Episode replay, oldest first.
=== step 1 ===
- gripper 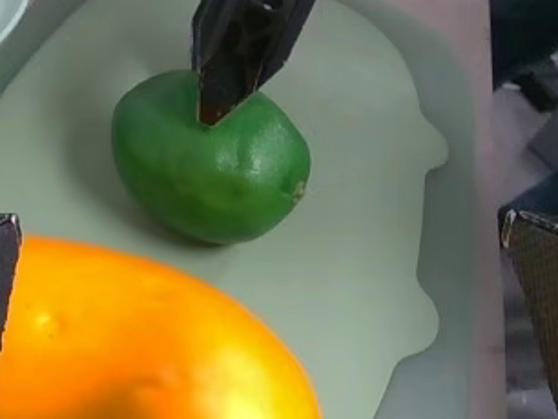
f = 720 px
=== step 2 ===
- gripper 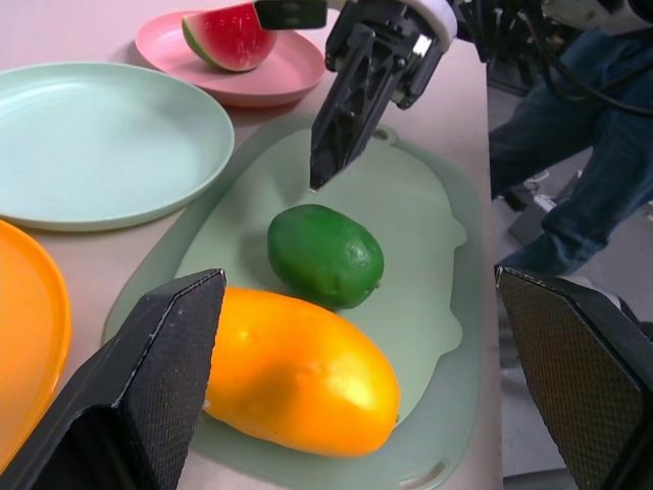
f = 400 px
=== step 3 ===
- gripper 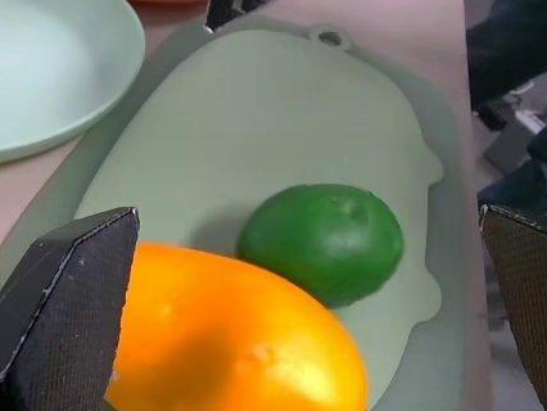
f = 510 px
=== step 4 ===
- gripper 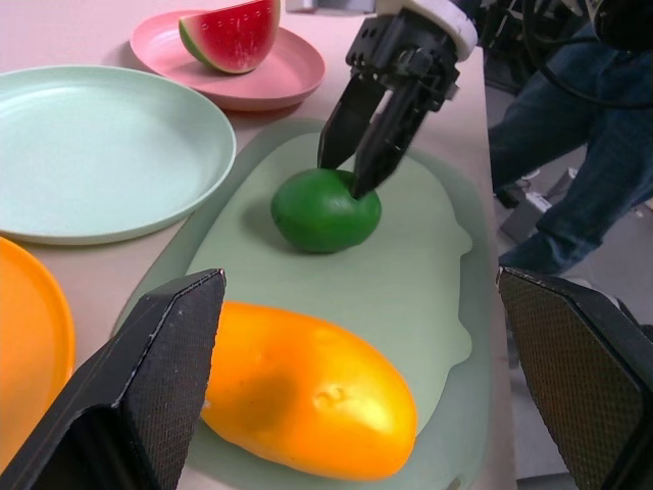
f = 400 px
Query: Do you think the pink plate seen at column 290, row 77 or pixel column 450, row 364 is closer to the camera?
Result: pixel column 450, row 364
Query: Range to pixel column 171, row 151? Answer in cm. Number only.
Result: 28
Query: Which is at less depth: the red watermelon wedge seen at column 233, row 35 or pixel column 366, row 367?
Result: pixel column 366, row 367
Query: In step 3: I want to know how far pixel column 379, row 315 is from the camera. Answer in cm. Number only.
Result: 20
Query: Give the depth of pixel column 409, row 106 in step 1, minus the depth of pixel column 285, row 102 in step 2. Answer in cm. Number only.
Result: -5
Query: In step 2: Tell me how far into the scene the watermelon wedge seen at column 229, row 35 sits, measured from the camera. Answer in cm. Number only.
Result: 34
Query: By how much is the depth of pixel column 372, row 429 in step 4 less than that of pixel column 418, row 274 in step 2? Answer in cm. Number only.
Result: 10
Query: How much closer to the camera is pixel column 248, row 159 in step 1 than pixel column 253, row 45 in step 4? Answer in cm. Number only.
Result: 16
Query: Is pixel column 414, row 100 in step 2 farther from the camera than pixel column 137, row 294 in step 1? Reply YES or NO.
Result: YES
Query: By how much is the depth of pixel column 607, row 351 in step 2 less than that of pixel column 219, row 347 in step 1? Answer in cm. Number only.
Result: 9
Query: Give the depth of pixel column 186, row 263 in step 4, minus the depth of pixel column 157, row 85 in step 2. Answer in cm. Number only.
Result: -9
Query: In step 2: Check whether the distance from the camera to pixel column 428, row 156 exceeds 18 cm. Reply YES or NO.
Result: YES
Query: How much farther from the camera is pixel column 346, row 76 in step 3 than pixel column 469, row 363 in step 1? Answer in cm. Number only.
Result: 8
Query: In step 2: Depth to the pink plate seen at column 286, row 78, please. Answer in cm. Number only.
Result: 38
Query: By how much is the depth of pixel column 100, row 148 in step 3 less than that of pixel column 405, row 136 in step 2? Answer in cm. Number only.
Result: 12
